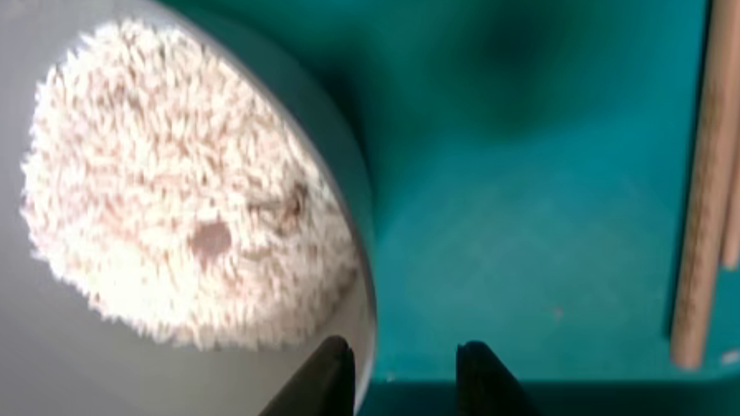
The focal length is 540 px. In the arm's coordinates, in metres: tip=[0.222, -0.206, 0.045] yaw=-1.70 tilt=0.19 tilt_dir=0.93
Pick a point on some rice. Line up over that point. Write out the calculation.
Rice: at (185, 222)
Going straight down, the gripper lands at: (436, 234)
Gap right in the picture ≈ -0.062 m
Gap up in the picture ≈ 0.005 m
Picture right, in the arm's axes = (cos(yaw), sin(yaw)) = (cos(-1.70), sin(-1.70)) = (-0.129, -0.992)
Picture up, in the arm's axes = (-sin(yaw), cos(yaw)) = (0.992, -0.129)
Move = gap right · picture right + gap up · picture up = -0.062 · (-0.129, -0.992) + 0.005 · (0.992, -0.129) = (0.013, 0.061) m
New position = tip + move = (0.222, -0.206) + (0.013, 0.061) = (0.235, -0.145) m
Length of the move = √(0.013² + 0.061²) = 0.062 m
Lined up before moving (within 0.02 m)? 0.062 ≥ 0.02, so no
